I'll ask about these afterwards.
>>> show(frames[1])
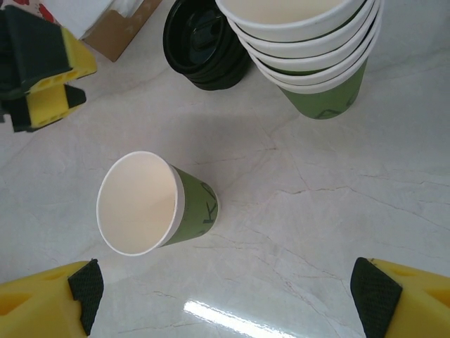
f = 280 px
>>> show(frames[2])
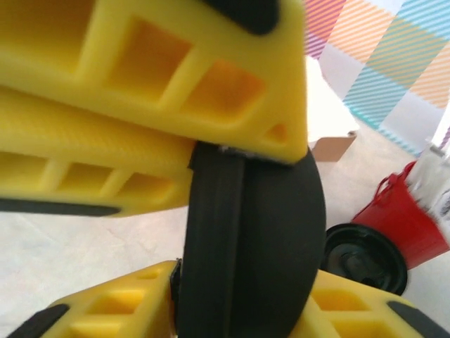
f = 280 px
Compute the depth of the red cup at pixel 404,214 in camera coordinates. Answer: Around 28.7 centimeters.
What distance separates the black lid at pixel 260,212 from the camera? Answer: That's 6.3 centimeters.
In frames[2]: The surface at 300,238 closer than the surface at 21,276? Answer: Yes
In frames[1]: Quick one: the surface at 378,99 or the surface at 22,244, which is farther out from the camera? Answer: I think the surface at 22,244.
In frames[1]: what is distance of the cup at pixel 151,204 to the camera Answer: The cup at pixel 151,204 sits about 28.6 centimeters away.
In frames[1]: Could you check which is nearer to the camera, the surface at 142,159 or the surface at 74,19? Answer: The surface at 142,159 sits closer.
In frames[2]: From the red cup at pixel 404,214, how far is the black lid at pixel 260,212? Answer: Approximately 29.2 centimeters.
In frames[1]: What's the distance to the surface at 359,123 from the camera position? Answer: About 27.0 centimeters.
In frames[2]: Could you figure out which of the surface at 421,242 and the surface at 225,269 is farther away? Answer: The more distant is the surface at 421,242.
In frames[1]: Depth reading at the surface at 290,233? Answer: It's about 27.9 centimeters away.
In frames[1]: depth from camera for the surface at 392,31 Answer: Close to 27.2 centimeters.
